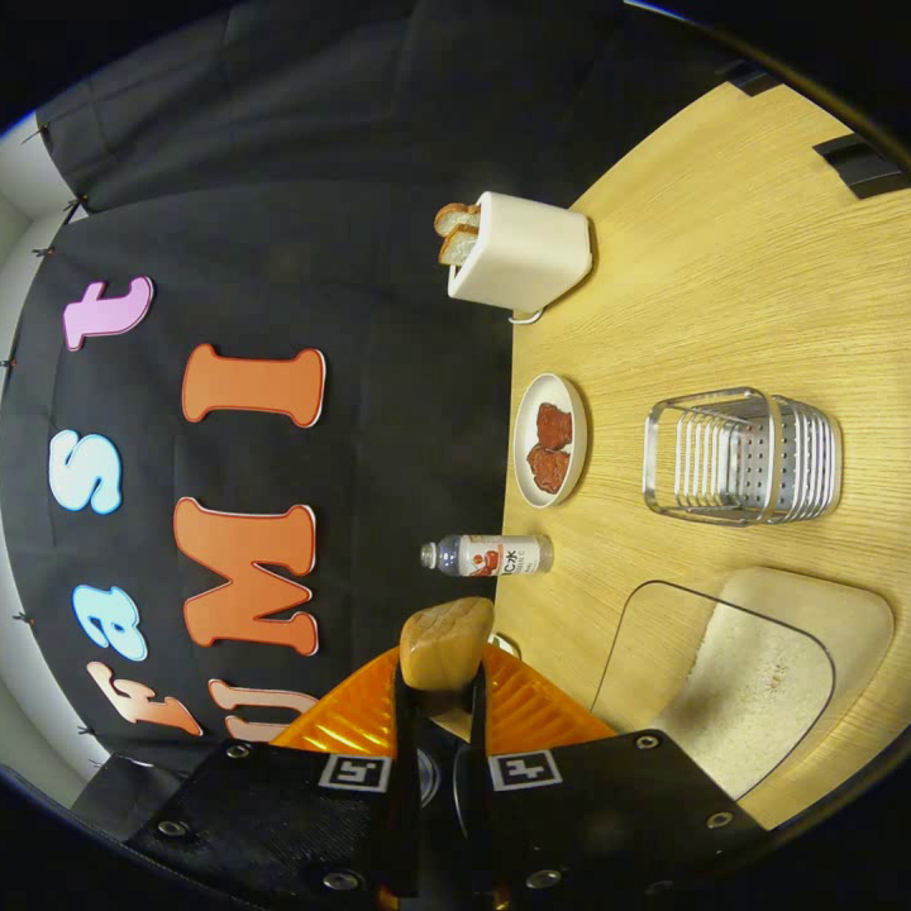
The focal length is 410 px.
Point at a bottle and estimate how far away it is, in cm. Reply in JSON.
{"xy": [489, 554], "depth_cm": 54.8}
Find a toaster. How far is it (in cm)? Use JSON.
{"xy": [520, 253], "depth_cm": 42.1}
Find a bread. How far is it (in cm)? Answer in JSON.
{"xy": [448, 643], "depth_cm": 10.5}
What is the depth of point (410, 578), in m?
0.810
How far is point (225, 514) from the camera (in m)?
0.726
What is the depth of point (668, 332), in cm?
34.5
